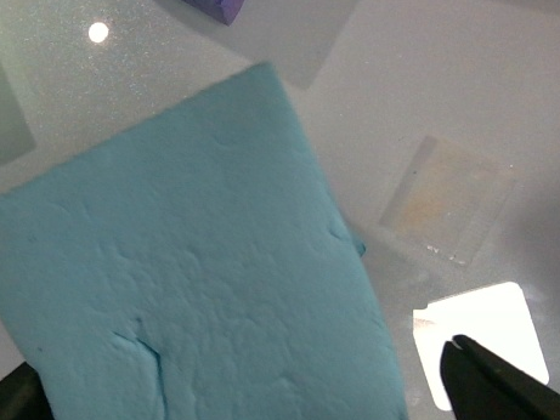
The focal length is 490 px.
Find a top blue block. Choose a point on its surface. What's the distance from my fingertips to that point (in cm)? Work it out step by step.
Where the fingertips would meet: at (255, 348), depth ≈ 10.2 cm
Top blue block: at (174, 276), depth ≈ 7.9 cm
Forward = object depth - fingertip depth = 7.9 - 10.2 = -2.3 cm
Right of the fingertips ≈ -1.5 cm
Down from the fingertips ≈ -1.7 cm
Total distance = sqrt(forward^2 + right^2 + down^2) = sqrt((-2.3)^2 + (-1.5)^2 + (-1.7)^2) = 3.2 cm
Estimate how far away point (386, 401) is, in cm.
7.4
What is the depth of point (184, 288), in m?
0.079
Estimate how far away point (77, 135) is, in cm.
21.2
